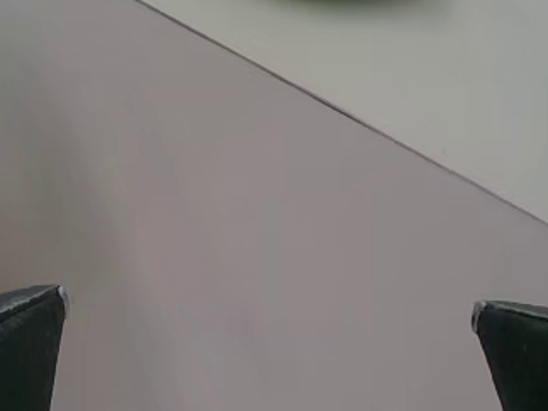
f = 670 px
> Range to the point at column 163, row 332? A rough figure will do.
0.24 m
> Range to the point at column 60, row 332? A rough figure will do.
0.09 m
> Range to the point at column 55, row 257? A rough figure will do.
0.26 m
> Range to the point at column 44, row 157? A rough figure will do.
0.30 m
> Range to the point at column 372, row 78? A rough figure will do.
0.39 m
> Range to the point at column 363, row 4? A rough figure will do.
0.45 m
